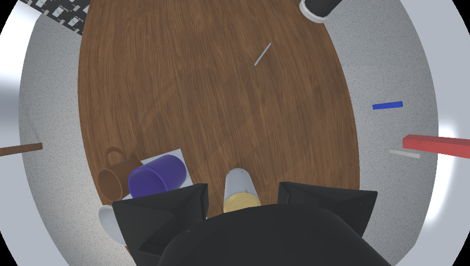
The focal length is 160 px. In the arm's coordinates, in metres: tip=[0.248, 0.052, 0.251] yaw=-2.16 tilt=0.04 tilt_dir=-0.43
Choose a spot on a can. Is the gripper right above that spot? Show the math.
Can: at (239, 191)
Where the gripper would land: (234, 148)
Offset right in the picture ≈ 0.004 m
Offset up in the picture ≈ -0.042 m
Picture right, in the arm's axes = (cos(yaw), sin(yaw)) = (cos(-2.16), sin(-2.16)) = (-0.556, -0.831)
Picture up, in the arm's axes = (-sin(yaw), cos(yaw)) = (0.831, -0.556)
Move = offset right × picture right + offset up × picture up = 0.004 × (-0.556, -0.831) + (-0.042) × (0.831, -0.556) = (-0.037, 0.020) m
New position = tip + move = (0.248, 0.052) + (-0.037, 0.020) = (0.211, 0.072) m
Length of the move = √((-0.037)² + 0.020²) = 0.042 m
Lined up (within 0.02 m)? 0.042 ≥ 0.02, so no
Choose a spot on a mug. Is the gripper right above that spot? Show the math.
Mug: at (152, 182)
Where the gripper would land: (234, 148)
Offset right in the picture ≈ -0.175 m
Offset up in the picture ≈ -0.073 m
Picture right, in the arm's axes = (cos(yaw), sin(yaw)) = (cos(-2.16), sin(-2.16)) = (-0.556, -0.831)
Picture up, in the arm's axes = (-sin(yaw), cos(yaw)) = (0.831, -0.556)
Move = offset right × picture right + offset up × picture up = -0.175 × (-0.556, -0.831) + (-0.073) × (0.831, -0.556) = (0.037, 0.186) m
New position = tip + move = (0.248, 0.052) + (0.037, 0.186) = (0.285, 0.238) m
Length of the move = √(0.037² + 0.186²) = 0.190 m
Lined up (within 0.02 m)? 0.190 ≥ 0.02, so no
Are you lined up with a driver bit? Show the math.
Driver bit: at (262, 54)
Where the gripper would land: (234, 148)
Offset right in the picture ≈ 0.059 m
Offset up in the picture ≈ 0.205 m
Picture right, in the arm's axes = (cos(yaw), sin(yaw)) = (cos(-2.16), sin(-2.16)) = (-0.556, -0.831)
Picture up, in the arm's axes = (-sin(yaw), cos(yaw)) = (0.831, -0.556)
Move = offset right × picture right + offset up × picture up = 0.059 × (-0.556, -0.831) + 0.205 × (0.831, -0.556) = (0.138, -0.163) m
New position = tip + move = (0.248, 0.052) + (0.138, -0.163) = (0.386, -0.111) m
Length of the move = √(0.138² + (-0.163)²) = 0.214 m
Lined up (within 0.02 m)? 0.214 ≥ 0.02, so no
